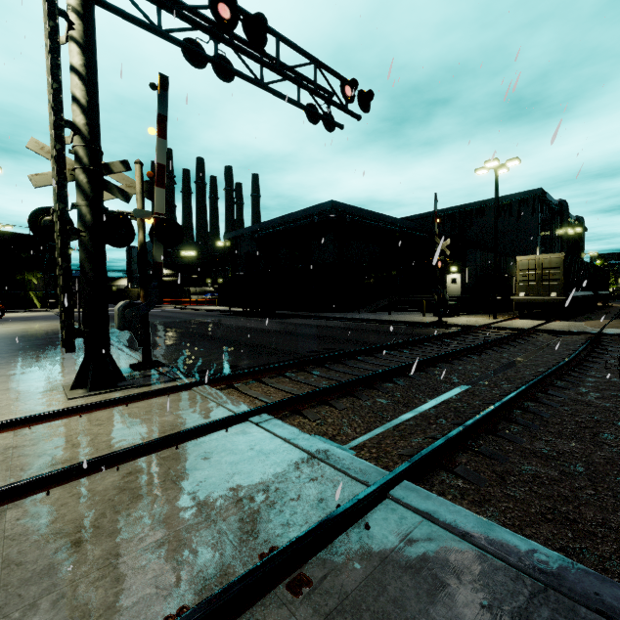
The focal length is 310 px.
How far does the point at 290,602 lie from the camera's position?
185 centimetres

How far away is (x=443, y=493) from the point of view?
2980mm

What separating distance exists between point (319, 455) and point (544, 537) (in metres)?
2.02

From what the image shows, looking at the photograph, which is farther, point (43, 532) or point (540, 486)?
point (540, 486)

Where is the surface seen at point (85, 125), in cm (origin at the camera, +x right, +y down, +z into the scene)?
(-414, -339, 577)

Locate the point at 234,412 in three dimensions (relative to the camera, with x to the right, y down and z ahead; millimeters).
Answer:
(-1175, 1585, 4838)

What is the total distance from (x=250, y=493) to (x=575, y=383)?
7.24 meters

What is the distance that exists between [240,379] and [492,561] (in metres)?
5.44

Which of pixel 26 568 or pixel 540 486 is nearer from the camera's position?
pixel 26 568

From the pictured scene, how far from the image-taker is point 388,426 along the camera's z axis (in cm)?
488

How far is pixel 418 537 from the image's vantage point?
2.33 m

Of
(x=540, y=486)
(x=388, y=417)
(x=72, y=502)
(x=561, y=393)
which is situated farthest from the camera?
(x=561, y=393)

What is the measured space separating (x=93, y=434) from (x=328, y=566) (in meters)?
3.63

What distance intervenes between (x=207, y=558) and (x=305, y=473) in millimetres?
1209

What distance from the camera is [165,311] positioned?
4280 centimetres

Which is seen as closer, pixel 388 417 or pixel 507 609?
pixel 507 609

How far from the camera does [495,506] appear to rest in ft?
9.23

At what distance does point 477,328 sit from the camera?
15.7 m

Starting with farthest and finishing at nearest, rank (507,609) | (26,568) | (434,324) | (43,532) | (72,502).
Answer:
(434,324) > (72,502) > (43,532) > (26,568) > (507,609)

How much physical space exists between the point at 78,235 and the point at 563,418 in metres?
8.67

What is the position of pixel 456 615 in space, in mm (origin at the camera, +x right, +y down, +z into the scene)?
(822, 1722, 1761)

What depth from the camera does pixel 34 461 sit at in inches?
137

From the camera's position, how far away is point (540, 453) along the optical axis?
3.75 meters
